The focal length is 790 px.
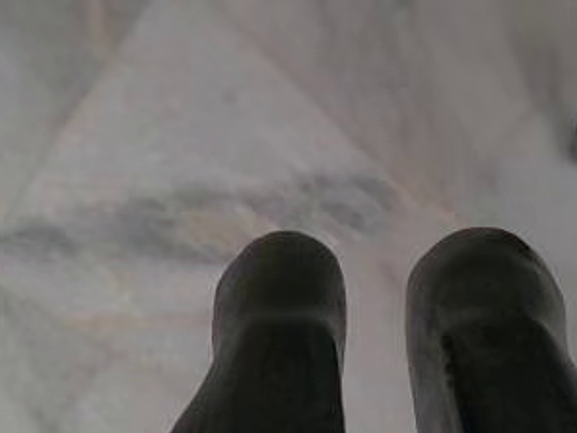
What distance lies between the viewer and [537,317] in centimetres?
7.9

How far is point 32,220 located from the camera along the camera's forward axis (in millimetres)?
733

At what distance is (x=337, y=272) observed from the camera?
0.096 metres

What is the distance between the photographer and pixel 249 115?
73.0 centimetres

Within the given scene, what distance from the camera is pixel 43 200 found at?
737 mm

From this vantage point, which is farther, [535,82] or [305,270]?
[535,82]

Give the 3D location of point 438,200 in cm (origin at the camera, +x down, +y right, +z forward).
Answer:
(-1.3, 13.0, 68.2)

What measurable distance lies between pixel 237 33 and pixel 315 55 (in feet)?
0.262

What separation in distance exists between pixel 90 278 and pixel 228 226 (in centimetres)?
13.2

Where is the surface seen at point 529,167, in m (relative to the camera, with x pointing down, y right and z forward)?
(-0.042, 0.210, 0.679)

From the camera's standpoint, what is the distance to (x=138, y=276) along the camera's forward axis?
0.702 metres

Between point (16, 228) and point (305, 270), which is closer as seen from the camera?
point (305, 270)

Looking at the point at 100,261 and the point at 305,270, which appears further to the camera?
the point at 100,261

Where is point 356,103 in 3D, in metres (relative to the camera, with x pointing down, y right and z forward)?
(-0.102, 0.062, 0.719)

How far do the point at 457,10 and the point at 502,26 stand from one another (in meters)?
0.044

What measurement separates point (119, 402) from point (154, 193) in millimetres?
188

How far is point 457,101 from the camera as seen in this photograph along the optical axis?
27.80 inches

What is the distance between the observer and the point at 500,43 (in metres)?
0.719

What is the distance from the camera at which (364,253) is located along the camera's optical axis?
67.9 cm

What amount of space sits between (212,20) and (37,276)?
0.960 ft

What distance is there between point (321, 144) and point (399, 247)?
11.8cm
